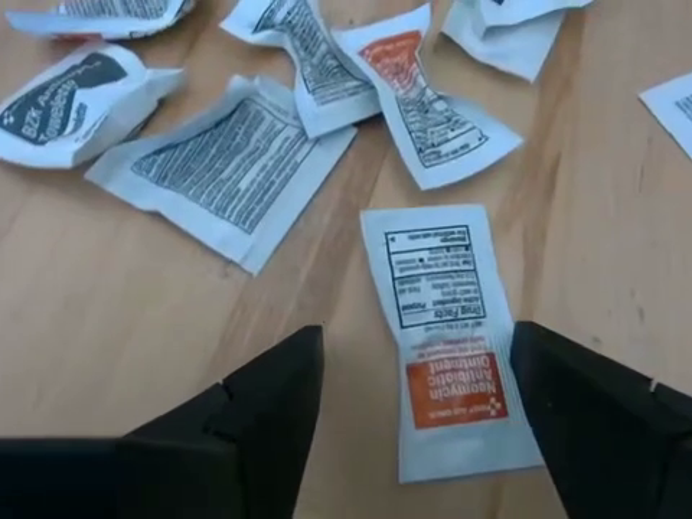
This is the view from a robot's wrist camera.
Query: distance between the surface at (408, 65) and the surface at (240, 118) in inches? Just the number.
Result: 2.0
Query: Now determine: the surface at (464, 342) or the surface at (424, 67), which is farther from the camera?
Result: surface at (424, 67)
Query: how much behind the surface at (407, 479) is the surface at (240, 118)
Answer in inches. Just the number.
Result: 1.2
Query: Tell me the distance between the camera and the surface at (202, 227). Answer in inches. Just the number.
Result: 4.9
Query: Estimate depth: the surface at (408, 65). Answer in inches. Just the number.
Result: 5.4
